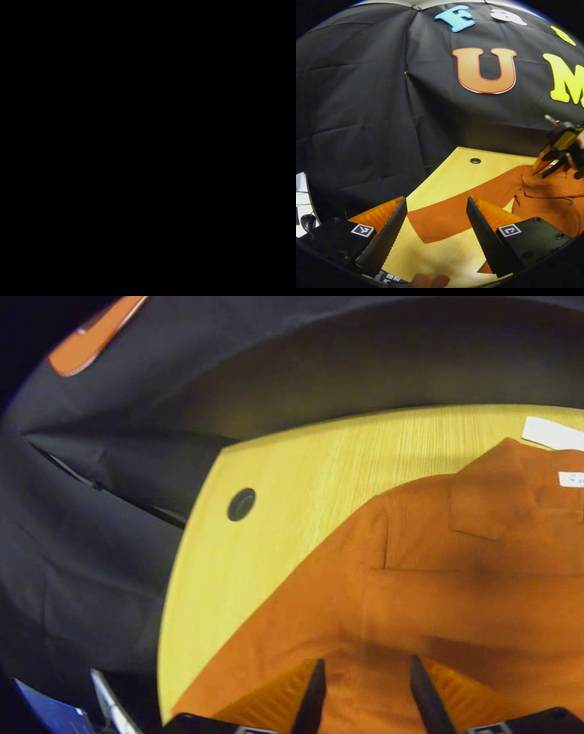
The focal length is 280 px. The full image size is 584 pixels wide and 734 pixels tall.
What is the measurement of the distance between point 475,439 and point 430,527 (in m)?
0.13

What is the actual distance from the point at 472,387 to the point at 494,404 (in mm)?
49

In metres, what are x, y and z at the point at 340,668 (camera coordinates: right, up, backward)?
(0.034, -0.149, -0.195)

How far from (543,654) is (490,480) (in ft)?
0.56

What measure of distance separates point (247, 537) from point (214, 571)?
0.08 meters

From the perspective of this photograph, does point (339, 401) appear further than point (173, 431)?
No

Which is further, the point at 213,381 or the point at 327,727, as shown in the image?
the point at 213,381

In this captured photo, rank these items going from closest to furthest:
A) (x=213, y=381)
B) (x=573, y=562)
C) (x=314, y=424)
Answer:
(x=573, y=562)
(x=213, y=381)
(x=314, y=424)

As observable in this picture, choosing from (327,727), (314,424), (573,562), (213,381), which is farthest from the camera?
(314,424)

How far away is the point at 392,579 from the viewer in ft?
0.67

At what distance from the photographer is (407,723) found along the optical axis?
5.40 inches

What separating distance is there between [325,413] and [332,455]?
0.259 feet

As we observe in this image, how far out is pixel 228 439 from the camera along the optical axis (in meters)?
0.48

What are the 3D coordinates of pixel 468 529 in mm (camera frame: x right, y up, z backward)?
(141, -10, -185)

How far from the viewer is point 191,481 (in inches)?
23.30

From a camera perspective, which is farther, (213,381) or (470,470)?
(213,381)

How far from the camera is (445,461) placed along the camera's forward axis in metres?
0.24

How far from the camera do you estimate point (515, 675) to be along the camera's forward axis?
4.05 inches

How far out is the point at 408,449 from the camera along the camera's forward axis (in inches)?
10.92

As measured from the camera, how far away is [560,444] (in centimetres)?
16.6

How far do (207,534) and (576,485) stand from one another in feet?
1.62

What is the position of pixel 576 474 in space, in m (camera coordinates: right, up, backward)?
(0.250, 0.059, -0.141)

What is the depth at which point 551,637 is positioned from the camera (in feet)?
0.32
